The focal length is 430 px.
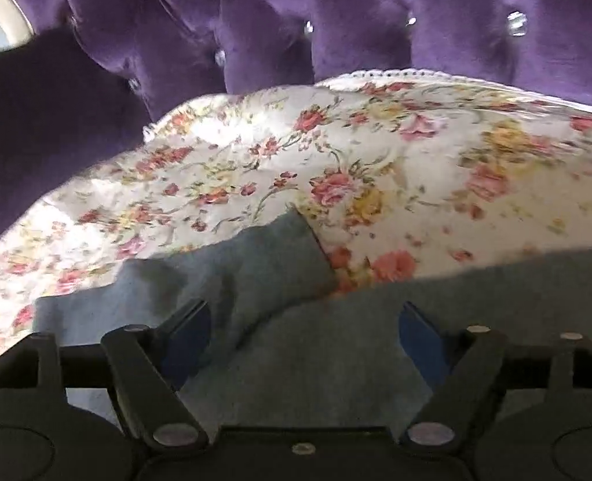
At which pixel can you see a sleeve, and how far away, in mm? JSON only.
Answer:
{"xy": [266, 257], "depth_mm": 237}

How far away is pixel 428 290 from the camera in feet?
0.630

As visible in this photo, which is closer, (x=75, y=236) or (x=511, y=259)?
(x=511, y=259)

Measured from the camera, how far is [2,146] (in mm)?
375

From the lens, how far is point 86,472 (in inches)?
1.86

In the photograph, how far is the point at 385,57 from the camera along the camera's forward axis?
34.4 cm

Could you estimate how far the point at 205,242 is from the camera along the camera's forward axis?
27.6 cm

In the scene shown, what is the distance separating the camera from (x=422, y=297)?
19.1 cm

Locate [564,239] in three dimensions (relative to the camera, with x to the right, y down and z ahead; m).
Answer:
(0.131, 0.002, 0.182)

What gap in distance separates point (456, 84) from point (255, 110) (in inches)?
6.38

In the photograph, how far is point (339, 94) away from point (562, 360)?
0.273 meters

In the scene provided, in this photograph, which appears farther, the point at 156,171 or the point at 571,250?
the point at 156,171

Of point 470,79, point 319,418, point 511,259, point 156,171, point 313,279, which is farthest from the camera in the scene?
point 156,171

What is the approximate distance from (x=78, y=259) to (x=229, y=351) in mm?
177

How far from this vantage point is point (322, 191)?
0.269 m

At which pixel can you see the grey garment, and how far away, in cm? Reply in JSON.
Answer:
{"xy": [359, 362], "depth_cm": 18.2}

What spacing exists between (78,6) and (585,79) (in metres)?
0.489

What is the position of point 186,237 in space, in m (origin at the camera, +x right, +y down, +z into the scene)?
(-0.074, -0.002, 0.286)

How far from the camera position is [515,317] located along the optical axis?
167mm
